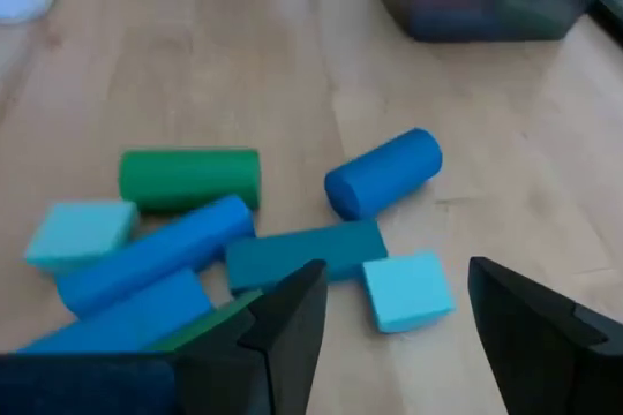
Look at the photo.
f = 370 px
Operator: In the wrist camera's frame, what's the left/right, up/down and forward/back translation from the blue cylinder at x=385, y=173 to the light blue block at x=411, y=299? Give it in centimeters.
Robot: right: 0.9; down: 5.7; back: 3.0
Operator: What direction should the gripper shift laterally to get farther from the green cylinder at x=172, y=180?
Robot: right
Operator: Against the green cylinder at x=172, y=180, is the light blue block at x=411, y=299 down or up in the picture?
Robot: down
